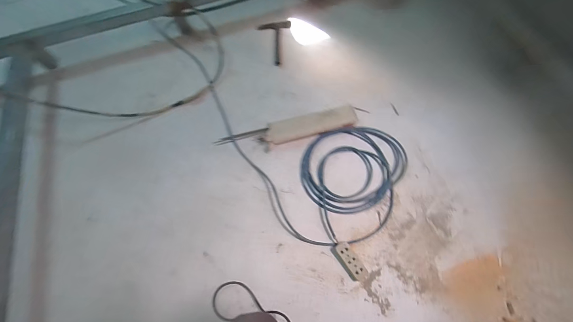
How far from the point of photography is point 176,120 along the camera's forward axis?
978 mm

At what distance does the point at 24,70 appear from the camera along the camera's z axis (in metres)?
1.021

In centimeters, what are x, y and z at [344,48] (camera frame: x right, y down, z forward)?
(24.1, -47.1, 106.8)

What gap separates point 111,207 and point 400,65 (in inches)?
45.61

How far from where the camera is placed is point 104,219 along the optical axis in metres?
0.861

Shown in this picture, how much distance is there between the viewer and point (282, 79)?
1051 mm

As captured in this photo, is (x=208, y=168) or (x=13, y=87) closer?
(x=208, y=168)

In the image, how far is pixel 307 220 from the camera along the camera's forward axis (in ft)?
2.632

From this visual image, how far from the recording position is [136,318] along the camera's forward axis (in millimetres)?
773

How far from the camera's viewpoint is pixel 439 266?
0.748m

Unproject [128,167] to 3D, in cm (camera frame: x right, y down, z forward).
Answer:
(-56.9, 2.4, 92.1)

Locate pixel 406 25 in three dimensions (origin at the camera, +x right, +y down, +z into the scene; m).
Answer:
(0.456, -0.514, 0.966)

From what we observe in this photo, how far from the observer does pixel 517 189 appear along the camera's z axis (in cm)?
76.8

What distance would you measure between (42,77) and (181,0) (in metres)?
0.668

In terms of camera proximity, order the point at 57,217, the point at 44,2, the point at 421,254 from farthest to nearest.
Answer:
the point at 44,2 > the point at 57,217 > the point at 421,254

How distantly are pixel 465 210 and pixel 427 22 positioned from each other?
669mm

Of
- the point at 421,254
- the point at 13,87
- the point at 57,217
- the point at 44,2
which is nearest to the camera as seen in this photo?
the point at 421,254

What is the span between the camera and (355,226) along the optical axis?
0.794 m

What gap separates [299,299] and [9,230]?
33.98 inches

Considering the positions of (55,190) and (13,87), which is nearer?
(55,190)

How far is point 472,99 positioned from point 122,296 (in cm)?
126.7

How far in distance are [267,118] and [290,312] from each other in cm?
67.1

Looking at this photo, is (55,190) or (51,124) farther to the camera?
(51,124)
